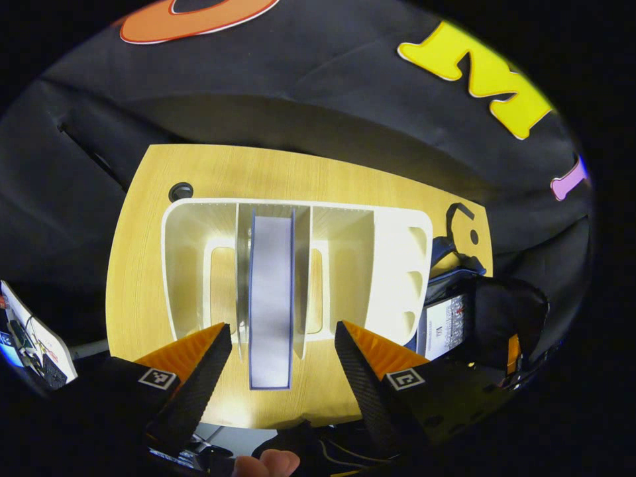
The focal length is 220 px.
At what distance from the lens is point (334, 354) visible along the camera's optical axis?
0.357 metres

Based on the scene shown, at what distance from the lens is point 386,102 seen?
0.272 meters

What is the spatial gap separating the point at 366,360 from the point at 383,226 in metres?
0.194

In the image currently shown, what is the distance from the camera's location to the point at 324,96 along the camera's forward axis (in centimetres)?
27.3

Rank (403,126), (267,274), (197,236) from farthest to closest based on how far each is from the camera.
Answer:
1. (403,126)
2. (197,236)
3. (267,274)

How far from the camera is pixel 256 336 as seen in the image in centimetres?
13.4

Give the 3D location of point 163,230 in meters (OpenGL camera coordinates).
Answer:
(-0.159, 0.010, -0.175)

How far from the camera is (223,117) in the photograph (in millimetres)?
314

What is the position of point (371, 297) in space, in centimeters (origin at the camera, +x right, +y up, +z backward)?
(7.0, -8.3, -25.3)

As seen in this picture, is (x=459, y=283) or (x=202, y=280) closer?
(x=202, y=280)

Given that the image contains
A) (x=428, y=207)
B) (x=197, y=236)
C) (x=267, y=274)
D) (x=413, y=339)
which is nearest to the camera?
(x=267, y=274)

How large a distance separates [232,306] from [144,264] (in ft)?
0.639

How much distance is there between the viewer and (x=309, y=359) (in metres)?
0.342

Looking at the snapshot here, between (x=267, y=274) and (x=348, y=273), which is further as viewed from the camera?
(x=348, y=273)

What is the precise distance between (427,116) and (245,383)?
65.6 cm

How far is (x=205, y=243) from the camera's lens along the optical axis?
326 millimetres

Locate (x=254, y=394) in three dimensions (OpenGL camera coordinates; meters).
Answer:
(-0.108, -0.349, -0.290)

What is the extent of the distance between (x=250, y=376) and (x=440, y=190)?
702 millimetres

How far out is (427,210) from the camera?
21.06 inches

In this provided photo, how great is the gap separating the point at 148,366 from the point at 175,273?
180mm

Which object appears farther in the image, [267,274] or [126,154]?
[126,154]

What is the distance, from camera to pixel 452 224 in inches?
21.75

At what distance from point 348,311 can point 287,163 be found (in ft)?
1.177
